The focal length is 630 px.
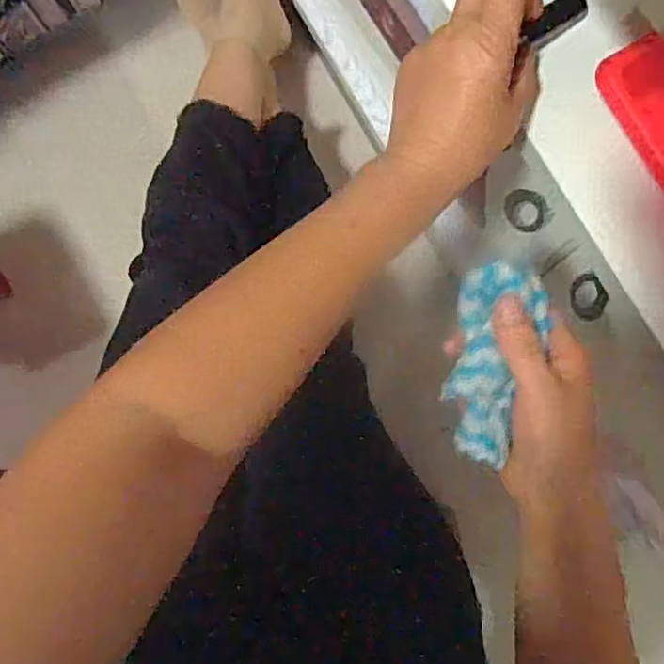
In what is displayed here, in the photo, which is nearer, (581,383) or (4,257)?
(581,383)

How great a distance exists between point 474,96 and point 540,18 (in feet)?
0.255

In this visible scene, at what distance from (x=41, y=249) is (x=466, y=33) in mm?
752

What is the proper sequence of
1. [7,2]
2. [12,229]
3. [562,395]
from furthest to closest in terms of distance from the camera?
[12,229]
[7,2]
[562,395]

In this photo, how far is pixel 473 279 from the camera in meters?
0.362

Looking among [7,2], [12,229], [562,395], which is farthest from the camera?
[12,229]

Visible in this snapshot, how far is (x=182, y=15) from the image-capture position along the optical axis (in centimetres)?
83.9

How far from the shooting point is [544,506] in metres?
0.350

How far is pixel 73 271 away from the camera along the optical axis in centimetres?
95.2

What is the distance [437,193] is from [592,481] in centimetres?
18.3

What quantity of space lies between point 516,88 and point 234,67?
472 millimetres

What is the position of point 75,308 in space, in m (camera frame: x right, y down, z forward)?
(-0.395, -0.037, 0.968)

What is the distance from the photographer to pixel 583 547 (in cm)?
34.6

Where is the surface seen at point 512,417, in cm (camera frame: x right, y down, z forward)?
(10.1, 4.8, 35.2)

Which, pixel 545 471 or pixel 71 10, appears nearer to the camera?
pixel 545 471

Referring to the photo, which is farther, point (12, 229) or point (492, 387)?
point (12, 229)

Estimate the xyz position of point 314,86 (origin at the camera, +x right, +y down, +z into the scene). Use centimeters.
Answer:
(-2.4, -33.3, 85.1)

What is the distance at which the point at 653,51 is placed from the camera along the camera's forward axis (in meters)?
0.375

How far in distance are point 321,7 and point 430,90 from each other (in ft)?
1.607

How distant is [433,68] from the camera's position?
1.133 ft

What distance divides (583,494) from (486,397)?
0.075 metres

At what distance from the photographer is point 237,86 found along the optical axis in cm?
75.2

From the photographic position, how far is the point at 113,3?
0.790m
